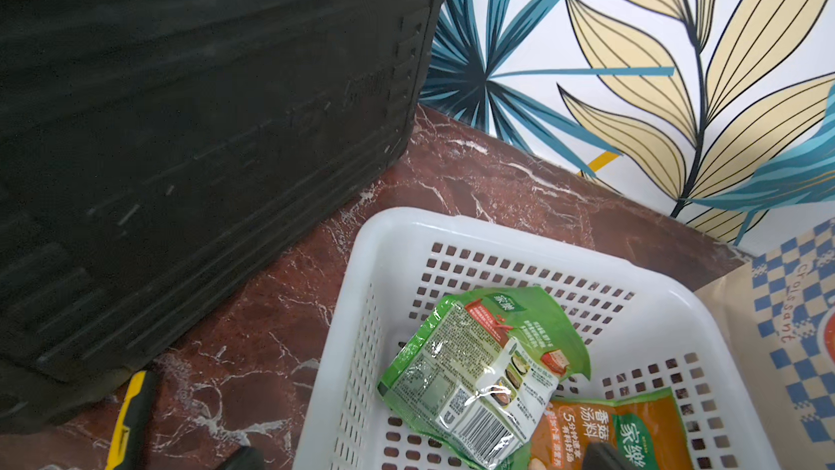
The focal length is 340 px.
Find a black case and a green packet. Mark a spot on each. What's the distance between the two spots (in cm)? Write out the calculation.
Black case: at (172, 113), depth: about 14.2 cm
Green packet: at (468, 384), depth: about 24.6 cm
Difference across the image: about 19.9 cm
Depth difference = 24.6 - 14.2 = 10.4 cm
Total distance = sqrt(difference across the image^2 + depth difference^2) = sqrt(19.9^2 + 10.4^2) = 22.5 cm
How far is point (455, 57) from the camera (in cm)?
45.3
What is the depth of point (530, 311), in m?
0.255
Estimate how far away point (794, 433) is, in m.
0.236
